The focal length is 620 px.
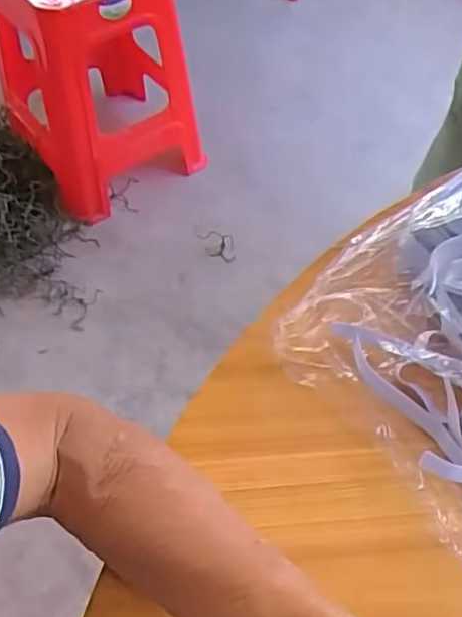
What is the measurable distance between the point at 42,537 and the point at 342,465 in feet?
2.87

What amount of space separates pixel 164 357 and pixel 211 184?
1.512 feet

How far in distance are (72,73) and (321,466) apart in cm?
133.2

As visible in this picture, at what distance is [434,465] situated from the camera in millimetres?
343

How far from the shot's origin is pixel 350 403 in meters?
0.39

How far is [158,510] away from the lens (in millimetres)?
276

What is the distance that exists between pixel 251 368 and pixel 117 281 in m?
1.09

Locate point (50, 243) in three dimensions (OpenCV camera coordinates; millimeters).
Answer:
(-418, -146, 1496)

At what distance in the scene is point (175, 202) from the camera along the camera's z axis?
1.56 metres

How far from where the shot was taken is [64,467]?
30.6 centimetres

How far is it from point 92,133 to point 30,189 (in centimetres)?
21.1

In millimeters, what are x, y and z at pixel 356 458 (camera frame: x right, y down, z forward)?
(76, 91, 368)

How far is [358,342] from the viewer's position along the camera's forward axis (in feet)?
1.36

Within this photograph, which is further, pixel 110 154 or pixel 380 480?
pixel 110 154

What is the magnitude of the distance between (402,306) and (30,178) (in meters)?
1.32

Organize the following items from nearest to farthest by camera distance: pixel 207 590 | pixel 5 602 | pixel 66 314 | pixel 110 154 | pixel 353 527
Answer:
pixel 207 590
pixel 353 527
pixel 5 602
pixel 66 314
pixel 110 154

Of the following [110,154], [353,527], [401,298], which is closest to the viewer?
[353,527]

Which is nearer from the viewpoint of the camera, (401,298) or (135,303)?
(401,298)

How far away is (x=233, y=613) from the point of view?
0.800 ft

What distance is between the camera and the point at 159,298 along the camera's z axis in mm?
1444

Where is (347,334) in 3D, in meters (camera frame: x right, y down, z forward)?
(0.079, 0.018, 0.419)

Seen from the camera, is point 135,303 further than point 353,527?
Yes

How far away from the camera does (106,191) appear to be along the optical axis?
1519mm
